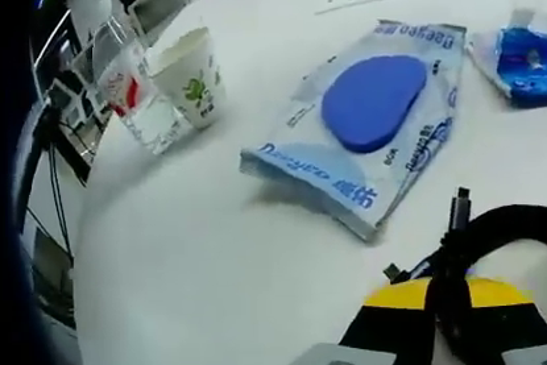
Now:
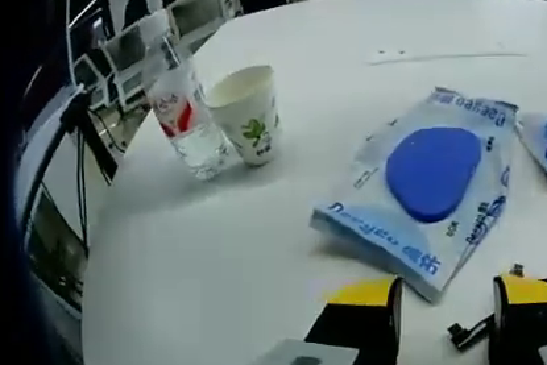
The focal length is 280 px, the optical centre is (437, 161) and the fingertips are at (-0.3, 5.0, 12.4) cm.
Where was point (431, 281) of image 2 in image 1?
[364, 215]
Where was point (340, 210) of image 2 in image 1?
[271, 150]
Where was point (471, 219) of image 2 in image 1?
[412, 144]
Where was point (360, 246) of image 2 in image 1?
[291, 185]
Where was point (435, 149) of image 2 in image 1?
[375, 78]
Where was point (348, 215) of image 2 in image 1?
[279, 154]
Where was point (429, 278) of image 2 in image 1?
[361, 213]
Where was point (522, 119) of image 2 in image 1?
[472, 40]
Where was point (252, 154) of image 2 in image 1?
[197, 116]
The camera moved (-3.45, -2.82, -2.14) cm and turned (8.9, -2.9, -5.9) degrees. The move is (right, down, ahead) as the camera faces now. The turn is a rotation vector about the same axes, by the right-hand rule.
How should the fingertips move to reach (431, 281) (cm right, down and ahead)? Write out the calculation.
In image 1: (364, 215)
Lens distortion: small
Corrected for the turn = (364, 215) rotated by (-8.9, 2.9, 5.9) degrees = (369, 253)
Disparity in x = 369 - 431 = -62 px
Pixels from centre = 369 - 437 = -68 px
Depth = (focal length * move right - pixels from centre * move ahead) / disparity = (280 * (-3.45) - (-68) * (-2.14)) / (-62) = (-966 - 145.52) / (-62) = -1111.52 / (-62) = 17.9 cm
Right of the camera ≈ -0.4 cm
Down from the camera ≈ 8.2 cm
From the fingertips = (right, down, depth) - fingertips = (-0.4, 8.2, 17.9) - (-0.3, 5.0, 12.4) = (-0.1, 3.2, 5.5) cm
Is that point where the fingertips would close? no
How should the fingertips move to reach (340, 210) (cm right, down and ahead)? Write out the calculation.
In image 1: (271, 150)
Lens distortion: too large to triangulate
Estimated depth ≈ 19.4 cm
Right of the camera ≈ -7.1 cm
Down from the camera ≈ 3.6 cm
From the fingertips = (right, down, depth) - fingertips = (-7.1, 3.6, 19.4) - (-0.3, 5.0, 12.4) = (-6.8, -1.4, 7.0) cm
Is that point where the fingertips would close? no
